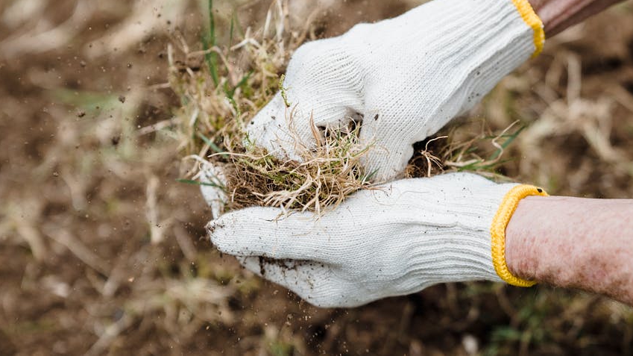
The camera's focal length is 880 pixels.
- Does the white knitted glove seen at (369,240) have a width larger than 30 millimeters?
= Yes
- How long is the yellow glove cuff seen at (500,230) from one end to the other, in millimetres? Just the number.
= 68
